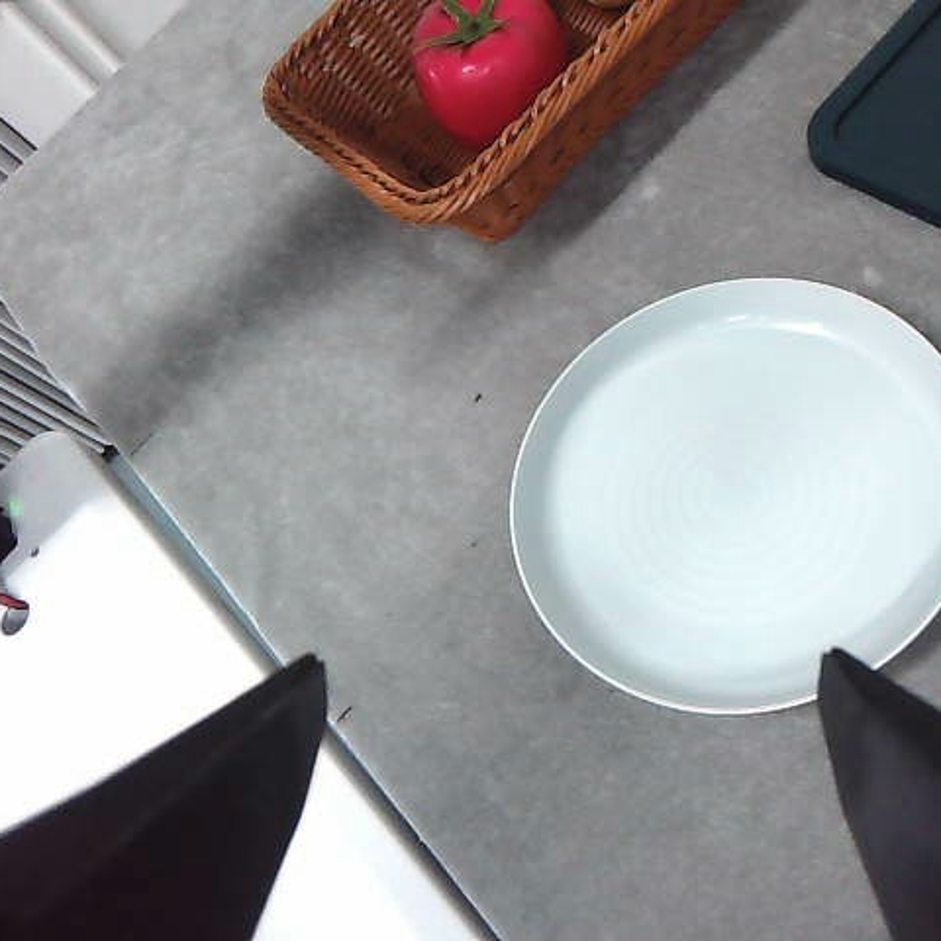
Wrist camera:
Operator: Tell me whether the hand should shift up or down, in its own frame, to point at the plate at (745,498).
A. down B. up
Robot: A
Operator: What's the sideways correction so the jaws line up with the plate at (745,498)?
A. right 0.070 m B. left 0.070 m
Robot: A
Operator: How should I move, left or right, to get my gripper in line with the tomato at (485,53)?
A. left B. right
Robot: A
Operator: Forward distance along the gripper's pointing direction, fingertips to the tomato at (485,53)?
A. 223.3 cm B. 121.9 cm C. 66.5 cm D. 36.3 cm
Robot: D
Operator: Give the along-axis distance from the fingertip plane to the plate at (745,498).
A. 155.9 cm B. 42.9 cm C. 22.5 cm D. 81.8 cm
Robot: C
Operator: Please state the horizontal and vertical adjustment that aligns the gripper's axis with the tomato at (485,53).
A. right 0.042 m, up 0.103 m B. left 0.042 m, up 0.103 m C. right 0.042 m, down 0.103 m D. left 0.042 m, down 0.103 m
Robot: B
